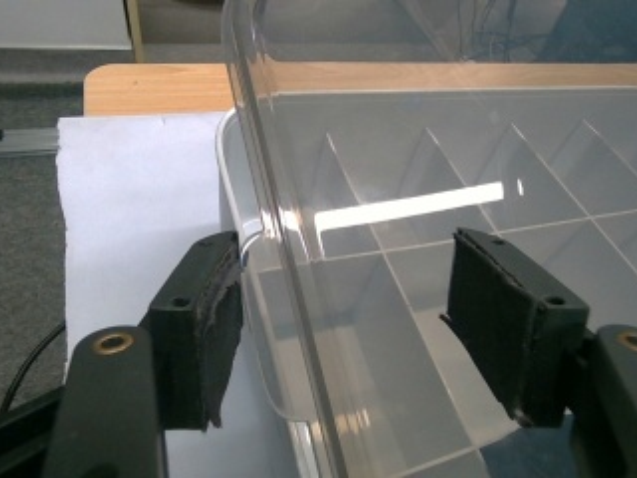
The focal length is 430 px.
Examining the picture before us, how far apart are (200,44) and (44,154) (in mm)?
645

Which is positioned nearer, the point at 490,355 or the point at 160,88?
the point at 490,355

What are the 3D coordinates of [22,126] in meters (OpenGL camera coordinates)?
(-0.754, 0.287, -1.069)

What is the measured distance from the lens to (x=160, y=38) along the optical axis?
1.391 m

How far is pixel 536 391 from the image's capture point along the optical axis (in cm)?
7.7

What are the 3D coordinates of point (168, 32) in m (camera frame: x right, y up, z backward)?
(-0.503, 0.689, -1.420)

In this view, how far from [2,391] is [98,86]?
66.1 centimetres

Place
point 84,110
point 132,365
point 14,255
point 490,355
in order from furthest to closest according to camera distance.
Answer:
point 14,255
point 84,110
point 490,355
point 132,365

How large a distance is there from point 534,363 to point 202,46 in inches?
61.06

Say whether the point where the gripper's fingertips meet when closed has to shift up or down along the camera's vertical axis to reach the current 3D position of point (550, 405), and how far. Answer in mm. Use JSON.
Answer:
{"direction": "down", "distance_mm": 22}

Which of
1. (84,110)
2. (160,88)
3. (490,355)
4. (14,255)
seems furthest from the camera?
(14,255)

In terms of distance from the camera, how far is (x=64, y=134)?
10.35 inches

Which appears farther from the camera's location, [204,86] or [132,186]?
[204,86]

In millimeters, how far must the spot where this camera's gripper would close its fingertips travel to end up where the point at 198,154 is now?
192

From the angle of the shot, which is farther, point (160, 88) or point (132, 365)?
point (160, 88)

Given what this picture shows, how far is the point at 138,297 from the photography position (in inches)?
8.23

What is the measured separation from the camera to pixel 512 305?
0.079 m

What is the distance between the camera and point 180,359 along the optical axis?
7.2cm

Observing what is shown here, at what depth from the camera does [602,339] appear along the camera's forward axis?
0.223 ft

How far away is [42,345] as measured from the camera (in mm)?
770

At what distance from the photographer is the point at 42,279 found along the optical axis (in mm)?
849

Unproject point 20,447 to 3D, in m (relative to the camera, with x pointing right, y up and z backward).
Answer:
(-0.043, -0.030, -0.060)

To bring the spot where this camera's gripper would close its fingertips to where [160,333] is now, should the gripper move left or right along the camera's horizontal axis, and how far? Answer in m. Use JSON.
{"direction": "left", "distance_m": 0.032}

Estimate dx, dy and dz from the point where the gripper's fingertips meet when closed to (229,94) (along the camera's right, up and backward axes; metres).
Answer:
(-0.078, 0.126, -0.238)

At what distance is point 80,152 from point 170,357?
232 millimetres

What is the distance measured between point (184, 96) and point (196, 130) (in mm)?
70

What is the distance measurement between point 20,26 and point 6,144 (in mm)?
321
